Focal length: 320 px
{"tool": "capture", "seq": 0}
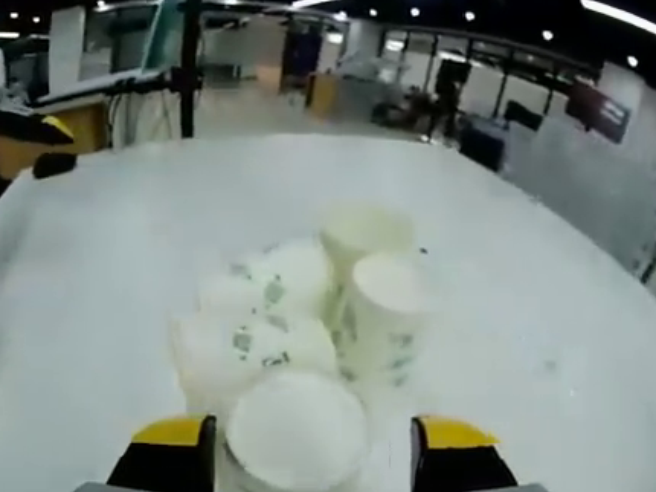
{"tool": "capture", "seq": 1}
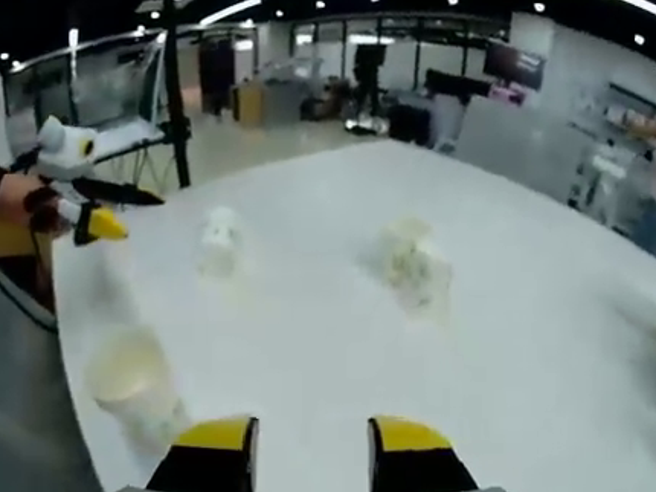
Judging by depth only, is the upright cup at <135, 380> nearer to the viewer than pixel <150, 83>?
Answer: yes
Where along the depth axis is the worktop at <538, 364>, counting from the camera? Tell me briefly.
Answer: Maybe 318 millimeters.
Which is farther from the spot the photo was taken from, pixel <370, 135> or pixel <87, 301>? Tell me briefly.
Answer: I'd go with pixel <370, 135>.
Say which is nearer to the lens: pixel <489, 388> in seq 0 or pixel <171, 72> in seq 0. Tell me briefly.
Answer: Going with pixel <489, 388> in seq 0.
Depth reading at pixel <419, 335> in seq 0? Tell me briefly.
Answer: Its depth is about 177 millimeters.
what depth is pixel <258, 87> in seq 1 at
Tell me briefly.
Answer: It's about 4832 millimeters away.
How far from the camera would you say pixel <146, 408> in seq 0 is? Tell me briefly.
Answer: About 160 millimeters.
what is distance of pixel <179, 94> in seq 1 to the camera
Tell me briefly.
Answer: That's 742 millimeters.
